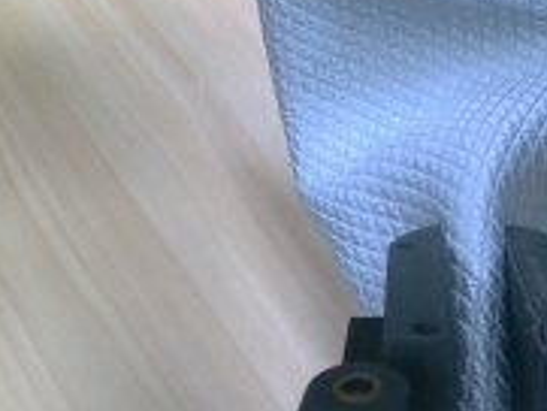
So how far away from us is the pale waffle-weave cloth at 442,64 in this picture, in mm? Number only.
111

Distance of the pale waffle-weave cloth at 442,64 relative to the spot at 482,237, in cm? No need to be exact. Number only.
4

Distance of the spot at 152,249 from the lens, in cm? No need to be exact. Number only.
20

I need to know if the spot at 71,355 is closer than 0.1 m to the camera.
no

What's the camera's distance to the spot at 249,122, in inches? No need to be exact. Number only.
8

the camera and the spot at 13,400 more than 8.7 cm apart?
yes

